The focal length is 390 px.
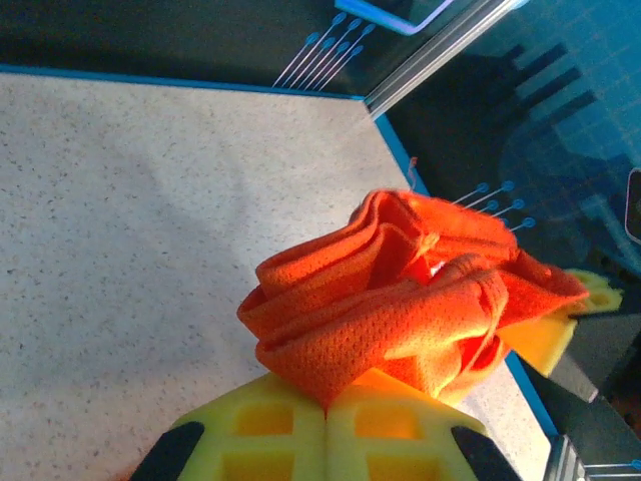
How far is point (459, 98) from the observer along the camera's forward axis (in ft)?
2.313

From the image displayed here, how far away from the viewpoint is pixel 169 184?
1.243 ft

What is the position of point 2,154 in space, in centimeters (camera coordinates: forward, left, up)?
(29.1, 24.0, 6.4)

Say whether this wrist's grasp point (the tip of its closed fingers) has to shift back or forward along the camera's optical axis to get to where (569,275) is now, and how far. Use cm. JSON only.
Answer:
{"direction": "forward", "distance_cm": 10.9}

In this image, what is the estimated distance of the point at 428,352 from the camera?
80 mm

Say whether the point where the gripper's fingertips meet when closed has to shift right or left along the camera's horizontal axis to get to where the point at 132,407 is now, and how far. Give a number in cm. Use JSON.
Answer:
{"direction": "left", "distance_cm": 13.7}

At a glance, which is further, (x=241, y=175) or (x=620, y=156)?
(x=620, y=156)

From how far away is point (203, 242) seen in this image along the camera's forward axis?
14.89 inches

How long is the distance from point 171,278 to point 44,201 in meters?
0.112

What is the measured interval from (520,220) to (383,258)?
0.683 metres

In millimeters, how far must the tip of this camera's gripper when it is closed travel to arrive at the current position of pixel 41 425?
246

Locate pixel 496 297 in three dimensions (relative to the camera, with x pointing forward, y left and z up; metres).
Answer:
(0.087, -0.039, -0.013)

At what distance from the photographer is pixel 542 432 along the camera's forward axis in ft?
2.184

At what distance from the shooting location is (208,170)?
419 mm

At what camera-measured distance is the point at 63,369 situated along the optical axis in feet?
0.859

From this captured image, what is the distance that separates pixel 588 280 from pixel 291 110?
1.492ft

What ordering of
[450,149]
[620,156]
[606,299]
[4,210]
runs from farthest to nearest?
[450,149], [620,156], [4,210], [606,299]

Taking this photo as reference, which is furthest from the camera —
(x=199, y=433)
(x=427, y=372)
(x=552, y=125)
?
(x=552, y=125)

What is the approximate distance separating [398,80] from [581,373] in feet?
2.127

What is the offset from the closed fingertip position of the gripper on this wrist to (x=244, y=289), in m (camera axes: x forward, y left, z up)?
(0.293, 0.076, -0.014)

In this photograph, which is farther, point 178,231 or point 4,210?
point 178,231

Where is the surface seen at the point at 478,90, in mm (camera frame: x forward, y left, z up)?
(681, -278, 262)

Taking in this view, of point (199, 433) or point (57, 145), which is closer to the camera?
point (199, 433)

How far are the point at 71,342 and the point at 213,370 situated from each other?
11.0 cm

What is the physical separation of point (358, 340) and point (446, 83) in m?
0.745

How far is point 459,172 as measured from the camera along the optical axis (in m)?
0.734

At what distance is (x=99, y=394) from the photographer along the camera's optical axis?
0.885 ft
